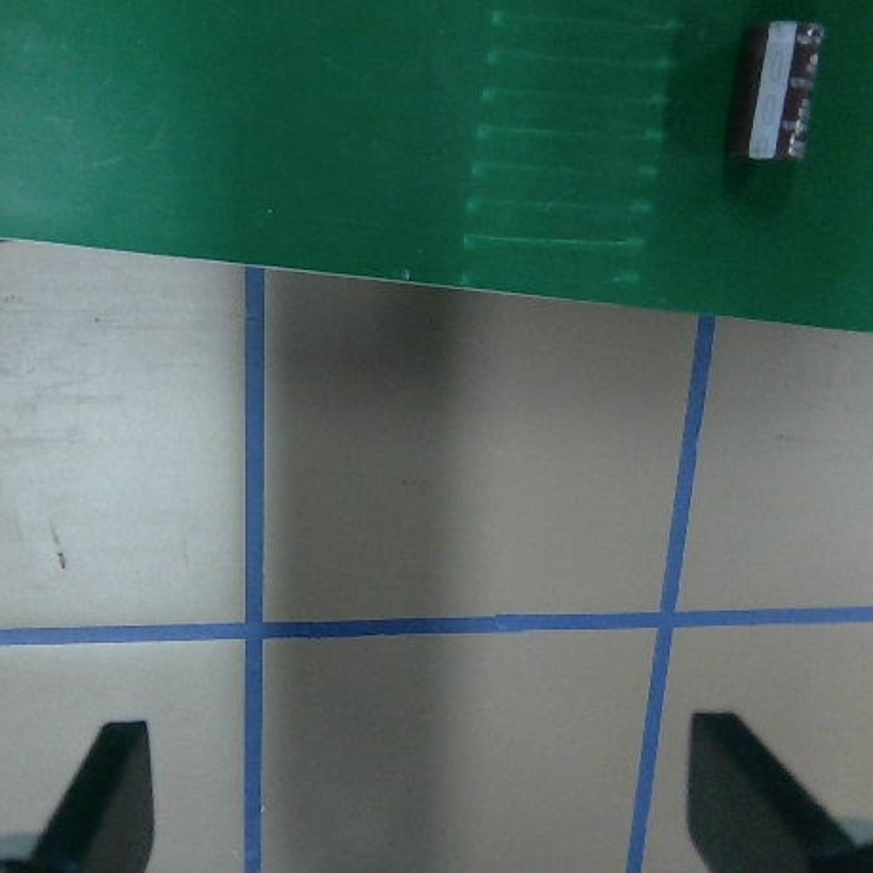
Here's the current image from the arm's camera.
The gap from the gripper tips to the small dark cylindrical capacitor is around 0.334 meters.
